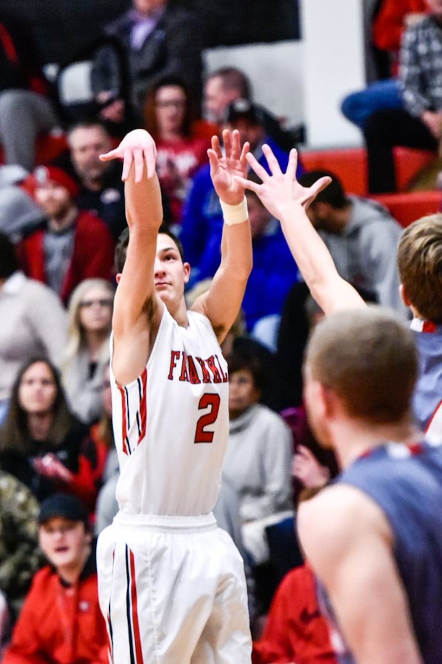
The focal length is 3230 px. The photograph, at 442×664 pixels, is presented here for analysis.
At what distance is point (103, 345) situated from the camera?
15.6 metres

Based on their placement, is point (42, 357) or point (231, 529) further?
point (42, 357)

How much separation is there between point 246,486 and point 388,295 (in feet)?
5.90

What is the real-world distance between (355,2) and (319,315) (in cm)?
607

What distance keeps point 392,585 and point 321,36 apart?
15381 millimetres

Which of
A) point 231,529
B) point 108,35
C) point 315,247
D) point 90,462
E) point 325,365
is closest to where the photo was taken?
point 325,365

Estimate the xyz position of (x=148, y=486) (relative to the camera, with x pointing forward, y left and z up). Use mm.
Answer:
(8725, 196, -417)

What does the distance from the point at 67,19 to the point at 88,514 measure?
33.1 ft

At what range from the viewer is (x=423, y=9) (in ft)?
62.6

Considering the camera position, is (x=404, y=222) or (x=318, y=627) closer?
(x=318, y=627)

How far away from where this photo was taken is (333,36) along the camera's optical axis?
66.2 feet

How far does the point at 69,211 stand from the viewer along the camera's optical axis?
17.6 m

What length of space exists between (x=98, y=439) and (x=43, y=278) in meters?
3.38

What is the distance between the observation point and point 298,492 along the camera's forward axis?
13940 millimetres

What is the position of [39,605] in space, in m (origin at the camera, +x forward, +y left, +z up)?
(13.68, 0.77, -1.16)

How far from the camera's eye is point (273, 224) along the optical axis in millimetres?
15993

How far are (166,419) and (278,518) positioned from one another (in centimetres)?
499

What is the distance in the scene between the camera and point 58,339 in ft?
54.4

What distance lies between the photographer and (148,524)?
8.75m

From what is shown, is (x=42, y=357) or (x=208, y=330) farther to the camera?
(x=42, y=357)

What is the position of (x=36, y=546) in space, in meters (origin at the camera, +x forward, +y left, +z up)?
(14.51, 0.83, -0.96)

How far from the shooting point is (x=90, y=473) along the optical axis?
14.6 metres

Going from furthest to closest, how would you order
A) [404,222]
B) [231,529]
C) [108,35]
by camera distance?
[108,35]
[404,222]
[231,529]
